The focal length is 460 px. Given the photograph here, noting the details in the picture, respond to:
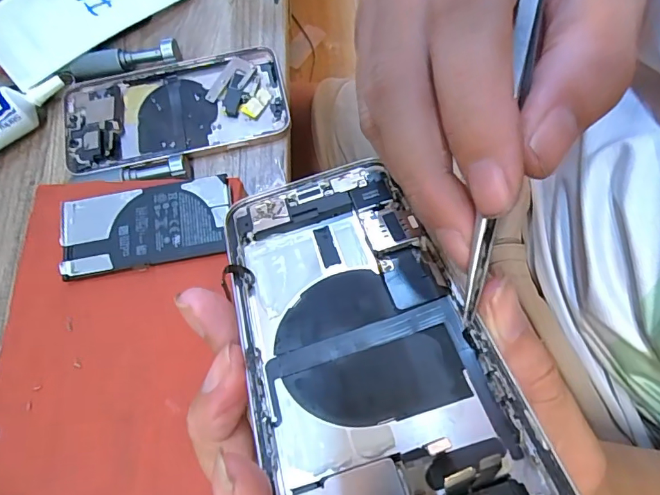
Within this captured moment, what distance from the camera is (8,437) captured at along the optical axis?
0.682 ft

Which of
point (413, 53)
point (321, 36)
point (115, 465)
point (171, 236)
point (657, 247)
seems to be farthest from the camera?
point (321, 36)

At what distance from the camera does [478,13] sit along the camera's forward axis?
0.112m

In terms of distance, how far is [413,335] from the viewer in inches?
5.65

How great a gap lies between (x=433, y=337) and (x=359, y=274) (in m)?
0.034

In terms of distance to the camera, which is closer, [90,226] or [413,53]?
[413,53]

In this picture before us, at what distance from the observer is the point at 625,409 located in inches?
13.29

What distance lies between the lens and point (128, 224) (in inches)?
9.31

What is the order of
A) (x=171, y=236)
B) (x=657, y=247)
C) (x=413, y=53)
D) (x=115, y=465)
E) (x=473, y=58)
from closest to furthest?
(x=473, y=58)
(x=413, y=53)
(x=115, y=465)
(x=171, y=236)
(x=657, y=247)

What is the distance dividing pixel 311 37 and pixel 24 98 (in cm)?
106.5

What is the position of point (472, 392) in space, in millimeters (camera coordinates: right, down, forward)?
(40, 41, 130)

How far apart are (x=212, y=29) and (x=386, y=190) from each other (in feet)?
0.770

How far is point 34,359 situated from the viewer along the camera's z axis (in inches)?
8.63

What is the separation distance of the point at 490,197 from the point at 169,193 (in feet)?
0.575

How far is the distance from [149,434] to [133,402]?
0.66 inches

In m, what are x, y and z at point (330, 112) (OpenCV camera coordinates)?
(0.001, -0.143, 0.494)

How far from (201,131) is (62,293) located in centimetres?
13.3

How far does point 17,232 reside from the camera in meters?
0.288

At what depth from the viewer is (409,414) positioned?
0.129 meters

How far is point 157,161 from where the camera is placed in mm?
291

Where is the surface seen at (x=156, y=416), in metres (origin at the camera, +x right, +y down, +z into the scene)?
(-0.079, 0.077, 0.209)

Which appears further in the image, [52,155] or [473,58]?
[52,155]

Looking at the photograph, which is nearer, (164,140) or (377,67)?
(377,67)
